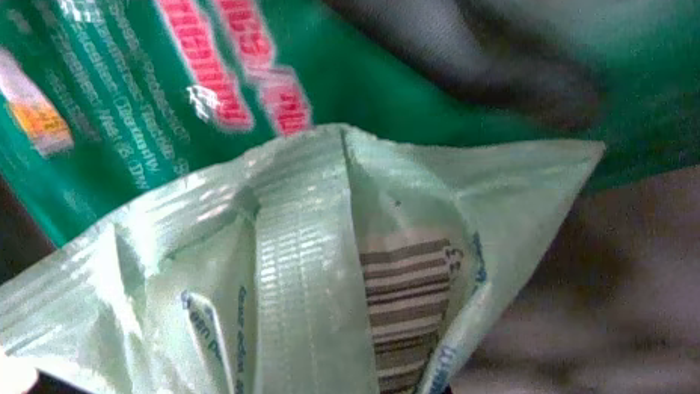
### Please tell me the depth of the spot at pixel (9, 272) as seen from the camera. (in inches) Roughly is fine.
about 4 in

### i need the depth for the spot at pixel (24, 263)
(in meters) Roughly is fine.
about 0.11 m

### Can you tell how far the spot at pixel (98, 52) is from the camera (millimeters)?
about 86 mm

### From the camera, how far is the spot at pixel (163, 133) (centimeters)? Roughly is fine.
about 9 cm

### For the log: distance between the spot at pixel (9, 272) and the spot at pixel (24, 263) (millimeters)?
about 4 mm

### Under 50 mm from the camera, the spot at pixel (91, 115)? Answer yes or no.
no

